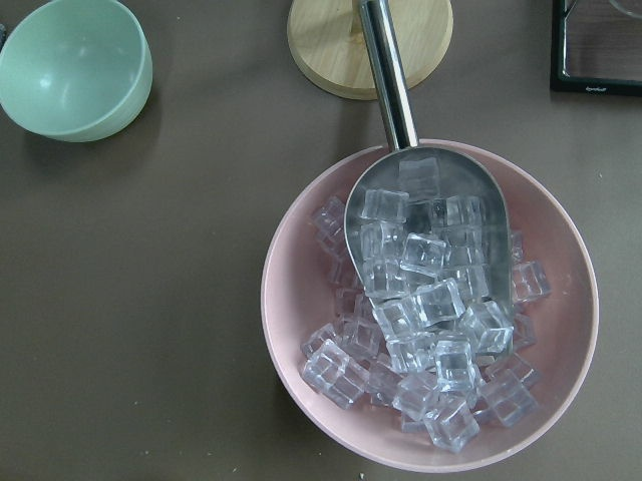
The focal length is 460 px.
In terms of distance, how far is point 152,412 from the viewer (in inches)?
14.74

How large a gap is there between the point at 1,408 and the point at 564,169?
510mm

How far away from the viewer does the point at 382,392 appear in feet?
1.017

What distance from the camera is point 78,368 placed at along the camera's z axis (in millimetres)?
389

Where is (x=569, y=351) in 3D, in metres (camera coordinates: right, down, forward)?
(0.149, 0.068, 0.280)

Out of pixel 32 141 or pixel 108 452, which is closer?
pixel 108 452

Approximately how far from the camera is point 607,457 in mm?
334

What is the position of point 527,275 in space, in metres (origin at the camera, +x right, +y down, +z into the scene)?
(0.140, 0.025, 0.318)

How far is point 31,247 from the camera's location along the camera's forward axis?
417mm

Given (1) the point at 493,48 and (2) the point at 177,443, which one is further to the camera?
(1) the point at 493,48

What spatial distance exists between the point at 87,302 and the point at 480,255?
12.78 inches

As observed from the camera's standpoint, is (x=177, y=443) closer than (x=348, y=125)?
Yes

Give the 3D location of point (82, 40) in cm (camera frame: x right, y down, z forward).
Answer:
(-22.2, -18.5, 43.0)

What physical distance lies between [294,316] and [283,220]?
7.1 centimetres

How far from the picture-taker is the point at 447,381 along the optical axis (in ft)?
0.908

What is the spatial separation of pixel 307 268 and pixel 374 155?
0.096 m

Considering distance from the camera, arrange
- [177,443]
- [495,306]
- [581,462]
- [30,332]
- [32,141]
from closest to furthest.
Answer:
1. [495,306]
2. [581,462]
3. [177,443]
4. [30,332]
5. [32,141]

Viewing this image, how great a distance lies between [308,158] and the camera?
0.409 m

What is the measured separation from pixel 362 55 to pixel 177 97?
176 mm

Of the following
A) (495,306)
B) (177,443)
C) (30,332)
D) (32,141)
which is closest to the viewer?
(495,306)

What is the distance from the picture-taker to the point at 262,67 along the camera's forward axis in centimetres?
43.3

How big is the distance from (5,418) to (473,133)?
1.517ft

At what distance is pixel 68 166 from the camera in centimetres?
43.2
